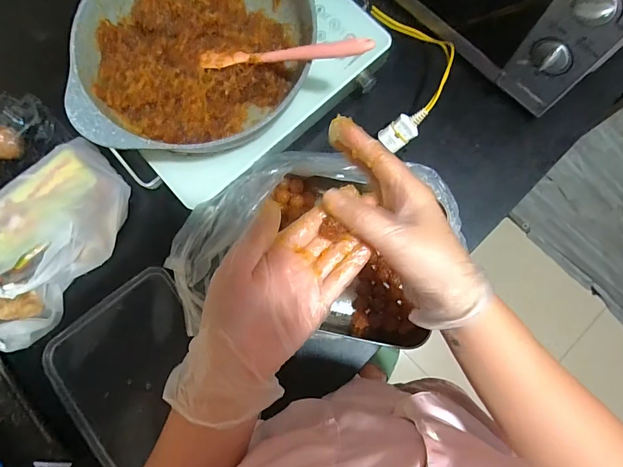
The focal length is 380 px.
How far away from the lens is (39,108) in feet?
1.770

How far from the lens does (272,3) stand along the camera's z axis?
515 mm

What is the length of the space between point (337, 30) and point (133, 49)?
267 mm

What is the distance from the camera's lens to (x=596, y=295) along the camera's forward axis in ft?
4.168

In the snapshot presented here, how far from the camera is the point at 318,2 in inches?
21.14

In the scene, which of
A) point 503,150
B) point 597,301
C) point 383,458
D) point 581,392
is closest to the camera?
point 383,458

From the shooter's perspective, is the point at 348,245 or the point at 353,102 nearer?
the point at 348,245

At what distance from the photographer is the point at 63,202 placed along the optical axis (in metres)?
0.484

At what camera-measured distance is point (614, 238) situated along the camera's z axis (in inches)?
51.70

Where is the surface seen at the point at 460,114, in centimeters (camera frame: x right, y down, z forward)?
(21.7, -17.3, 55.7)

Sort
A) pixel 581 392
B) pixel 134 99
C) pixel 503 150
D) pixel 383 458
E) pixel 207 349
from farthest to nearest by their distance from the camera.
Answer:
pixel 503 150, pixel 134 99, pixel 581 392, pixel 207 349, pixel 383 458

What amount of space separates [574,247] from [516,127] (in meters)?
1.028

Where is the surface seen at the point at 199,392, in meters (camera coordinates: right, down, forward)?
(-0.076, 0.107, 0.258)

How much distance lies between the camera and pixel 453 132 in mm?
560

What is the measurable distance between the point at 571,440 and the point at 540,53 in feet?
1.364

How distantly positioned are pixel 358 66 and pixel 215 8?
199 millimetres

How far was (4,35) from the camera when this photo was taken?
1.880 feet

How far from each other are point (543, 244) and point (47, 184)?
4.779 feet

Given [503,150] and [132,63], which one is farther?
[503,150]

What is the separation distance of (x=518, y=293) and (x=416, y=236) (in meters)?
1.195

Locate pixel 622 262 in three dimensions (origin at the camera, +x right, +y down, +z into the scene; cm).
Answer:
(104.9, 9.9, 129.3)

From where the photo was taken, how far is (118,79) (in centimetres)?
45.7
